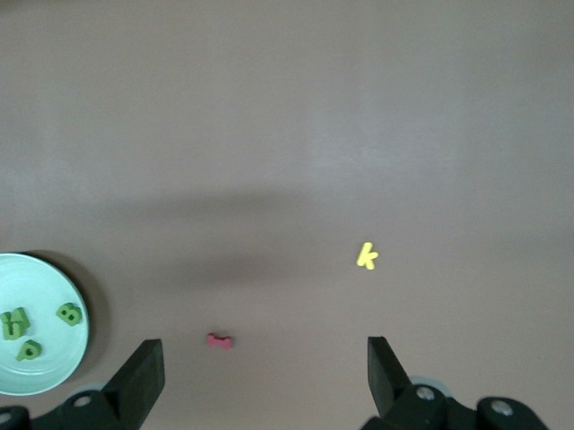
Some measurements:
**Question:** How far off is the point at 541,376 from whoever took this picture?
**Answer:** approx. 47.4 centimeters

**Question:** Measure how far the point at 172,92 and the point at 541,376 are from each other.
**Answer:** approx. 62.9 centimeters

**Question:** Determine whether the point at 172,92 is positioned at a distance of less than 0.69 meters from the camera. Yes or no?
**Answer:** yes

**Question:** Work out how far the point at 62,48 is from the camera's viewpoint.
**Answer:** approx. 44.9 centimeters

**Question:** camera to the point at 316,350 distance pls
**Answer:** approx. 48.1 centimeters

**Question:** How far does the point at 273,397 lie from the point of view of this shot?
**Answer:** approx. 49.0 centimeters

